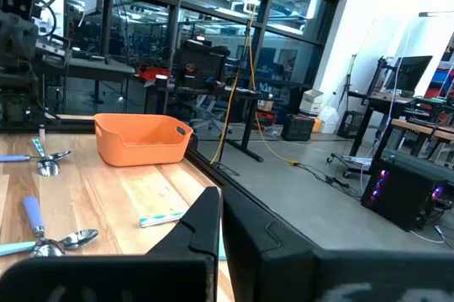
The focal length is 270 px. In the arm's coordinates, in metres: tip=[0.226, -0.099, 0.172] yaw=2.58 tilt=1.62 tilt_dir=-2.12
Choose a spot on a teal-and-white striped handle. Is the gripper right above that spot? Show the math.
Teal-and-white striped handle: pixel (153, 221)
Going straight down, the gripper lands: below the image
Offset right in the image ≈ -0.042 m
Offset up in the image ≈ 0.250 m
Image right, in the arm's axes = (cos(yaw), sin(yaw)) = (cos(2.58), sin(2.58)) = (-0.846, 0.533)
Image up, in the arm's axes = (-sin(yaw), cos(yaw)) = (-0.533, -0.846)
Move = offset right * image right + offset up * image up = -0.042 * (-0.846, 0.533) + 0.250 * (-0.533, -0.846) = (-0.098, -0.234) m
Target = tip + move = (0.226, -0.099) + (-0.098, -0.234) = (0.128, -0.333) m
Length of the move = sqrt((-0.098)^2 + (-0.234)^2) = 0.254 m
Lined up (within 0.02 m)? 0.254 >= 0.02, so no
